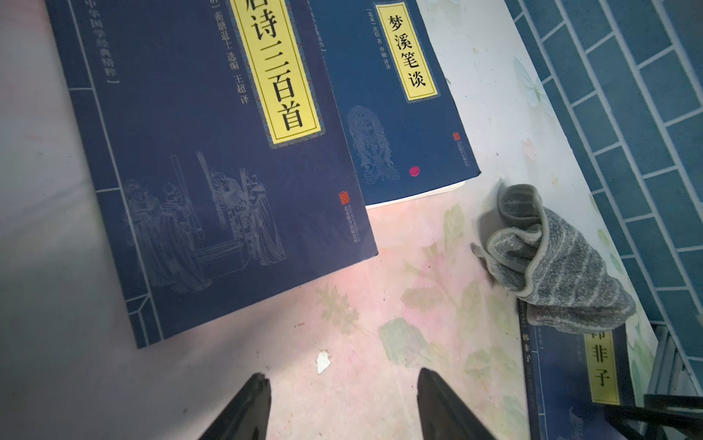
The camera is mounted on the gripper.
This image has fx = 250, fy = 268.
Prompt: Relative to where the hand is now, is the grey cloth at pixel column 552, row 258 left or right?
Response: Right.

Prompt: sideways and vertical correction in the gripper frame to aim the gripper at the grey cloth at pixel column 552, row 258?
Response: Right 18.4 centimeters, then down 2.7 centimeters.

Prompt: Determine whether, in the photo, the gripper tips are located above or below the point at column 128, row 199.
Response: Below.

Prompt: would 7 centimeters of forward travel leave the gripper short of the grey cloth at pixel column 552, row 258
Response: Yes.

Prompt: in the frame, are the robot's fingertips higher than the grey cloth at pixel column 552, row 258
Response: No.

